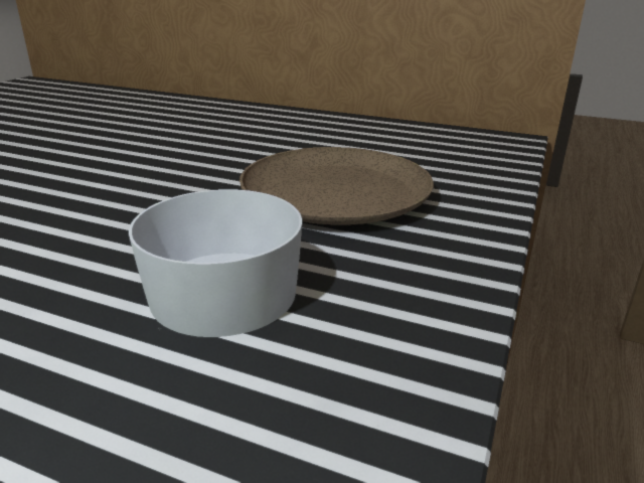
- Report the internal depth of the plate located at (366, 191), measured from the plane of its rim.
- 1.5 cm
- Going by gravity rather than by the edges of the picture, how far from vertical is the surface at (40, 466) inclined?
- 90°
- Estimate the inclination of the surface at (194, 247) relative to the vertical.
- 6°
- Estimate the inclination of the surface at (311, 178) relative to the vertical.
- 90°
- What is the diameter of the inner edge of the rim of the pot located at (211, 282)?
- 10.6 cm
